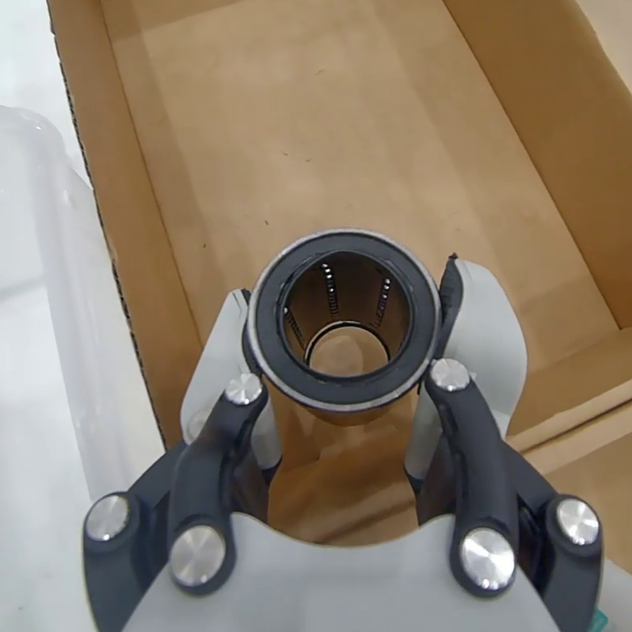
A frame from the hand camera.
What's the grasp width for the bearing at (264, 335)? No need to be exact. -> 5 cm
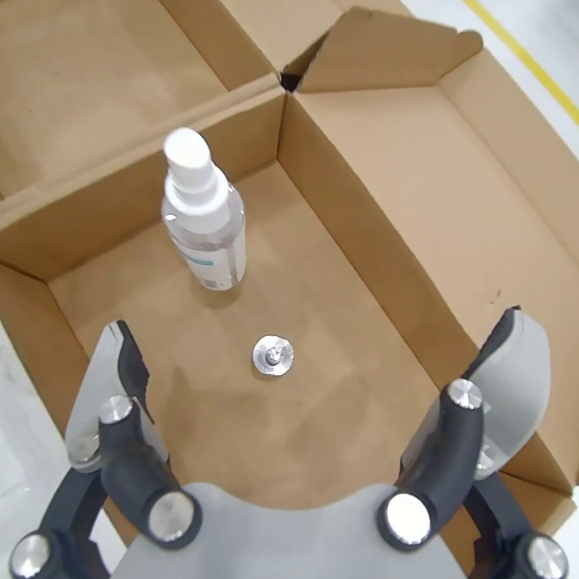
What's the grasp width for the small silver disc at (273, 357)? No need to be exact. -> 3 cm
